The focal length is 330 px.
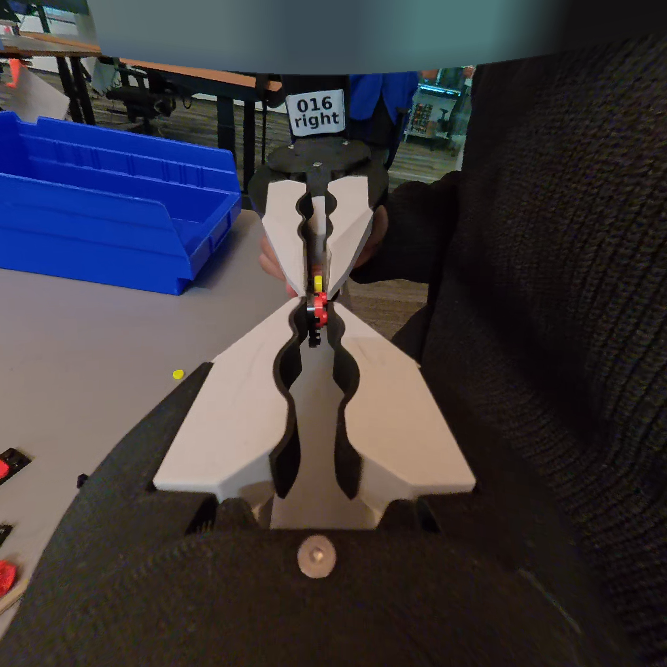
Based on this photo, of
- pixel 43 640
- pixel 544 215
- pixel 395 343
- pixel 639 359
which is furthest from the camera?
pixel 395 343

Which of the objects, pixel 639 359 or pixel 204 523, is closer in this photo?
pixel 204 523

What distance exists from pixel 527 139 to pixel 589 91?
0.035 meters

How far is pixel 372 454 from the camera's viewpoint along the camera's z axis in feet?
0.231

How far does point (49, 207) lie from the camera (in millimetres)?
270

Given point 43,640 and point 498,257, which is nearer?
point 43,640

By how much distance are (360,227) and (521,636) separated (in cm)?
16.4

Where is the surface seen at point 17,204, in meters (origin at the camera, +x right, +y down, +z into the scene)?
(-0.270, -0.110, 0.269)

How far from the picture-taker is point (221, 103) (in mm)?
1393

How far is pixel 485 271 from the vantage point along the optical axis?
0.732 feet

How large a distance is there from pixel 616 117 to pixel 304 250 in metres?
0.137

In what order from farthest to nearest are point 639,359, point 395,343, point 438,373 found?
point 395,343 > point 438,373 > point 639,359

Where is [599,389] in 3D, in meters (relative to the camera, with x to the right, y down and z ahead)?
(0.110, 0.023, 0.140)

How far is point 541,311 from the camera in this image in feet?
0.563

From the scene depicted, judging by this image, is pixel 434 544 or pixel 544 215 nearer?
pixel 434 544

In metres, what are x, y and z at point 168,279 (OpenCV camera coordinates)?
(-0.167, -0.054, 0.322)

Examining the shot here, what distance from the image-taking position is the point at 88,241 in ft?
0.961

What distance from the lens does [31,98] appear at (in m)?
2.247

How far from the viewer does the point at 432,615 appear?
0.045 meters

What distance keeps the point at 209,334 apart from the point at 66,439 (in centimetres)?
13.1

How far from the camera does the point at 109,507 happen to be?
59 millimetres

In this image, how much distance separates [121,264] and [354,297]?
1496 mm

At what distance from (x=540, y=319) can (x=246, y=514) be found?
0.172m
